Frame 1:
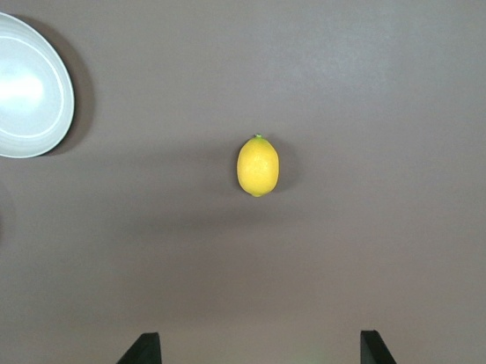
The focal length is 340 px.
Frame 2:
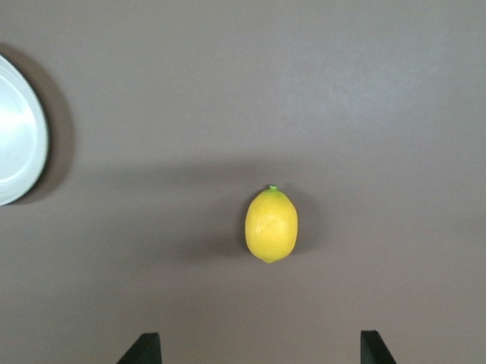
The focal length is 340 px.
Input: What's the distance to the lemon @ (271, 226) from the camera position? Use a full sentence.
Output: From the viewpoint of this photo, the lemon @ (271, 226) is 14.8 in away.
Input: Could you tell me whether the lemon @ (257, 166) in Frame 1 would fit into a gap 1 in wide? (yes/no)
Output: No
